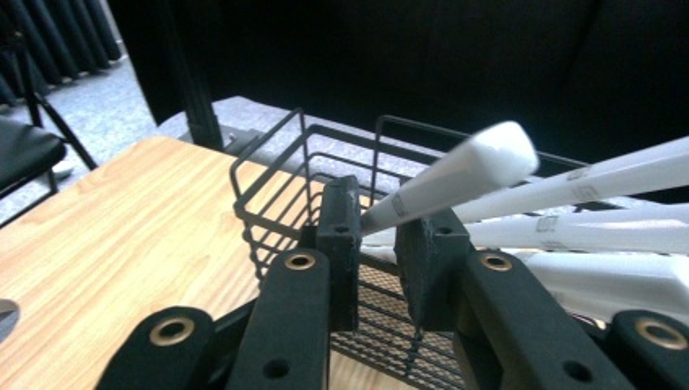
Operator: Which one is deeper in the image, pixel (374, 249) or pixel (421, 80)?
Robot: pixel (421, 80)
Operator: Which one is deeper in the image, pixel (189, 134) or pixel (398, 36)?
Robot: pixel (189, 134)
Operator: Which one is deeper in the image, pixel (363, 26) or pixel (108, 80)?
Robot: pixel (108, 80)
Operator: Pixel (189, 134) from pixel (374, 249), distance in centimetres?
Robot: 153.4 centimeters
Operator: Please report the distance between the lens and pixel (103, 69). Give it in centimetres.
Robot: 197.0 centimeters
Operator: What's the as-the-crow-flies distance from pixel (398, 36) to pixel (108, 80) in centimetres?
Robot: 171.3 centimeters
